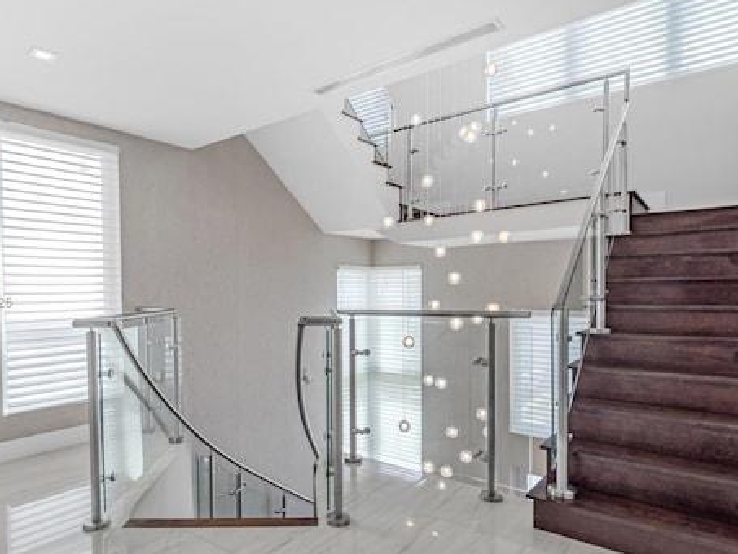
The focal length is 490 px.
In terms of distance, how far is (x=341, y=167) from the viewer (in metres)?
5.21

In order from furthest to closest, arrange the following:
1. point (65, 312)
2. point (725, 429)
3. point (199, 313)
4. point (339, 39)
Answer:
point (199, 313) > point (65, 312) > point (339, 39) > point (725, 429)

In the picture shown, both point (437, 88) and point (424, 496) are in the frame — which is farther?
point (437, 88)

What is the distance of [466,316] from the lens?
2.94 metres

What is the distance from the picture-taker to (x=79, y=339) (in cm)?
379

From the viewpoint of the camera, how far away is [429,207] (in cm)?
644

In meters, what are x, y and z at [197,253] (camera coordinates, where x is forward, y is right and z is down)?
(4.89, -1.75, -0.24)

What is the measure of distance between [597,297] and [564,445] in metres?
0.97

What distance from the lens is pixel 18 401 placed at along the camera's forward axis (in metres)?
3.41

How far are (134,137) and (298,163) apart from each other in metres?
1.78

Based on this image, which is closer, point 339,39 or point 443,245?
point 339,39

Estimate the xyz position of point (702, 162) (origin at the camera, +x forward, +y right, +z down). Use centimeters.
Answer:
(515, 319, -109)

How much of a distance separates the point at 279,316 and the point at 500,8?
13.4ft

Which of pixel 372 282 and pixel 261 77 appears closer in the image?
pixel 261 77

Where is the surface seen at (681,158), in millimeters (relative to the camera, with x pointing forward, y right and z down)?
(5242, 3052, -1147)

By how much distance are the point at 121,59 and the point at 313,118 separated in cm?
208

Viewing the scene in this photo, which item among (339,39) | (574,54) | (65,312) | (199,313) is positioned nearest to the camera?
(339,39)

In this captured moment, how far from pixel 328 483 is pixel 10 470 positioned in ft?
7.81

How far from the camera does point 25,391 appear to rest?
3442mm

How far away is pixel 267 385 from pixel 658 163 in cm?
477

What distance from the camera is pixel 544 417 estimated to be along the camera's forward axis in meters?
4.54

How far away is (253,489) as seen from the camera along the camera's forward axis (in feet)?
14.3

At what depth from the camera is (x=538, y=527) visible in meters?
2.40
